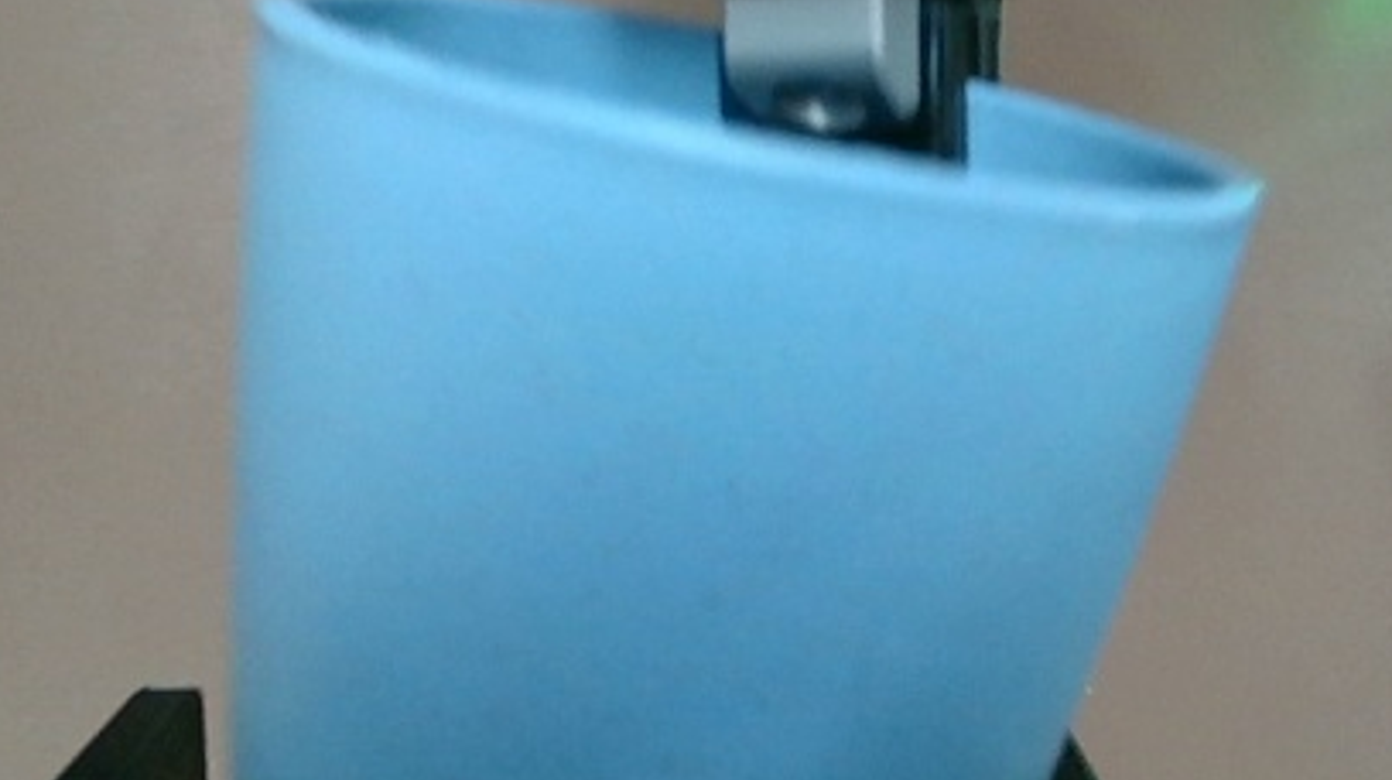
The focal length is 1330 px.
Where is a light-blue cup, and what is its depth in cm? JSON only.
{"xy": [699, 470], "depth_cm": 10.2}
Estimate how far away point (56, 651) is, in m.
0.404
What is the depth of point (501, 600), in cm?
10.8
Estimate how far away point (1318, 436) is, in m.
0.566
